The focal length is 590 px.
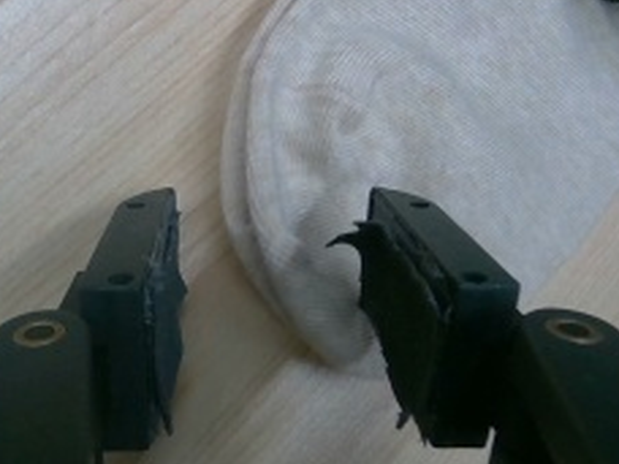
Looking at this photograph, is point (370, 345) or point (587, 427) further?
point (370, 345)

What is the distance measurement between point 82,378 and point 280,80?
0.076 metres

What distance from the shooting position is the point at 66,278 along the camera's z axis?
10.0cm

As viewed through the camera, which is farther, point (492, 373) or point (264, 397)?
point (264, 397)

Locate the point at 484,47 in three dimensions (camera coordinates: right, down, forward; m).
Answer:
(0.038, -0.041, 0.138)

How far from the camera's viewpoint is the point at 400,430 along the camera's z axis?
0.121m

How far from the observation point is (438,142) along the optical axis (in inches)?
4.93

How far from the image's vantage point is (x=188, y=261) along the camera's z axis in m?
0.109

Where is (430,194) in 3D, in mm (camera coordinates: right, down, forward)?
(23, -7, 118)

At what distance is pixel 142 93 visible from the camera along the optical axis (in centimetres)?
11.0

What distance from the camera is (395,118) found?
0.392 ft

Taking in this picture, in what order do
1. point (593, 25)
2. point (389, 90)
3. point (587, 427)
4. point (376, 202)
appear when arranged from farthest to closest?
point (593, 25)
point (389, 90)
point (376, 202)
point (587, 427)

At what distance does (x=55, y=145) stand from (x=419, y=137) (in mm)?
70

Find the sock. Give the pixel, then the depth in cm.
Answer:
(484, 96), 13.7 cm

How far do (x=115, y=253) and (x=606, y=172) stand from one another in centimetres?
12.2

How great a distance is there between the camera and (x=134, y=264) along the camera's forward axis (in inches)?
2.92

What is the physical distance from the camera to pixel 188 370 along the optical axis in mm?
106
